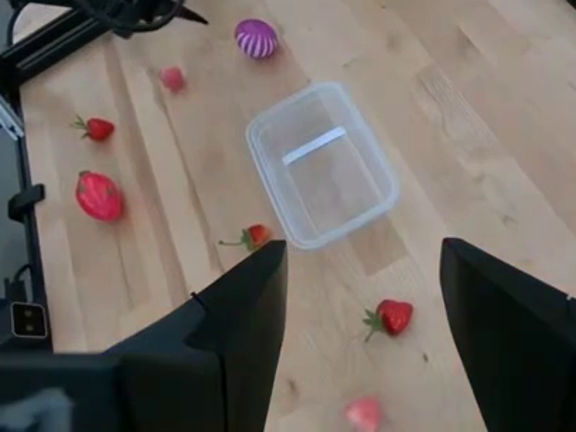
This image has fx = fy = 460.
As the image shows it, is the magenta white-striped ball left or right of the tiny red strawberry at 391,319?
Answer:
Left.
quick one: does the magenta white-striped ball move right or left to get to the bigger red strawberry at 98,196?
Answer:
Left.
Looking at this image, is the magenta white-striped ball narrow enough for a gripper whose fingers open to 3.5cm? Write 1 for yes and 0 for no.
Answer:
0
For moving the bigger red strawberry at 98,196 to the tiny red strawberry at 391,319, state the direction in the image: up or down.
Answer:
Down.
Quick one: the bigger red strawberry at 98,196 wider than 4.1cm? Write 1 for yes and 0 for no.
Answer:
1
